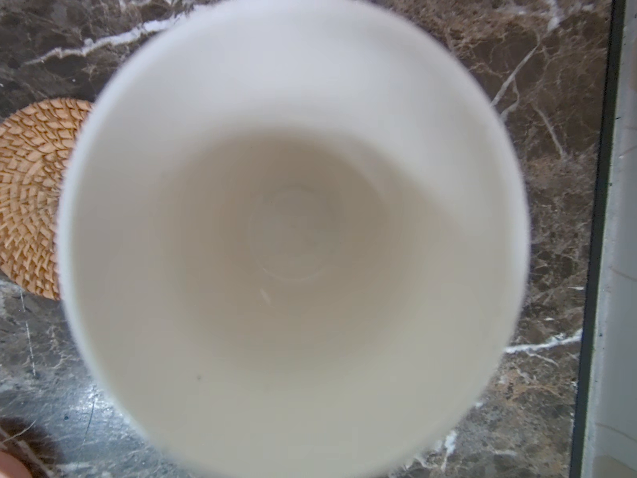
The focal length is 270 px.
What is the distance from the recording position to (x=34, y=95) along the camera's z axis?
139mm

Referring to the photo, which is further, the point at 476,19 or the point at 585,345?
the point at 585,345

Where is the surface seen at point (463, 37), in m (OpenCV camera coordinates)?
(0.088, -0.115, 0.170)

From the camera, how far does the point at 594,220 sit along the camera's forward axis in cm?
19.2

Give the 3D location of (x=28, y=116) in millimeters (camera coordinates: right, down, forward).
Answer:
(-159, -63, 135)

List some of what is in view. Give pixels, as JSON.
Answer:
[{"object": "white-pink mug", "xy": [292, 232]}]

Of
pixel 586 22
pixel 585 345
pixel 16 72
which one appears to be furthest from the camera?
pixel 585 345

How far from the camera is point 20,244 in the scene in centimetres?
14.0

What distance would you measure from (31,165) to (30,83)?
0.142 ft

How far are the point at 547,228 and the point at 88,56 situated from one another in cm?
29.8

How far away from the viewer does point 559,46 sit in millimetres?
179

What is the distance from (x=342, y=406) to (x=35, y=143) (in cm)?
19.8

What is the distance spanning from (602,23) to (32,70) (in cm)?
34.4

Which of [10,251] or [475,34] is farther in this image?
[475,34]

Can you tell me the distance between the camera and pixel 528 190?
0.18m

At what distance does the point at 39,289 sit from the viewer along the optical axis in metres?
0.14

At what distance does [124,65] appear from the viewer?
0.14 m

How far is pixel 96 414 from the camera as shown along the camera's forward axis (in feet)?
0.52
